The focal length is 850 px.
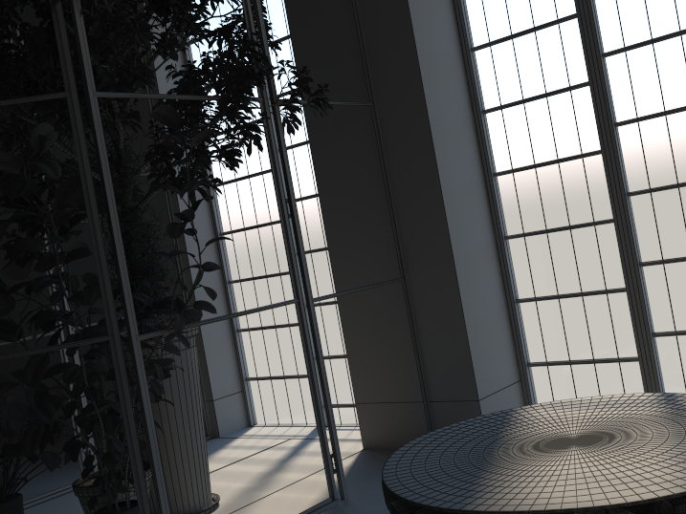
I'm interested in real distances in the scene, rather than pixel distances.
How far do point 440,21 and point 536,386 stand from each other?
2452 millimetres

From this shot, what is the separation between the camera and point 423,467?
3.70 m

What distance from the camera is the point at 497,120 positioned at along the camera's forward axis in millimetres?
5494

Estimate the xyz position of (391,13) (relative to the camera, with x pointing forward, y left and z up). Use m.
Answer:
(5.24, -0.30, 1.51)

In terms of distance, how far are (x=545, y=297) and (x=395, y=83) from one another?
1.66m

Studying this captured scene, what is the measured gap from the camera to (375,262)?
5558 mm

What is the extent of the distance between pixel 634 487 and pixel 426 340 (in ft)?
8.14

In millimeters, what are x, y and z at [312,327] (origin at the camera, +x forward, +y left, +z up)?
(4708, 169, -389)

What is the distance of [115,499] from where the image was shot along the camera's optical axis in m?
4.18

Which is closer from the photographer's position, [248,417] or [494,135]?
[494,135]

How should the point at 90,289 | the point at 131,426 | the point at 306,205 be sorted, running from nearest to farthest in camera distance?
the point at 131,426 < the point at 90,289 < the point at 306,205

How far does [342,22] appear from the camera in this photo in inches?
216

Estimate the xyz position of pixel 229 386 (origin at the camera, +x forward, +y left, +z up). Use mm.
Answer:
(7241, 965, -1099)

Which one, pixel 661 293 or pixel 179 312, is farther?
pixel 661 293

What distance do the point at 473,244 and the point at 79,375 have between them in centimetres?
247

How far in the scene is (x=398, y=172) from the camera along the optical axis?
5.35 meters

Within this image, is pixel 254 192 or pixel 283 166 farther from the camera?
pixel 254 192

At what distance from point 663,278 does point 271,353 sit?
11.1 feet

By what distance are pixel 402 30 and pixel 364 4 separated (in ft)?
1.16

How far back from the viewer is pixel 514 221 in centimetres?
551

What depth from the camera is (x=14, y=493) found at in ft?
15.1

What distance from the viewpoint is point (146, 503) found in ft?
12.4

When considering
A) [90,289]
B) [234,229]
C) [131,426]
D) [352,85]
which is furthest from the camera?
[234,229]
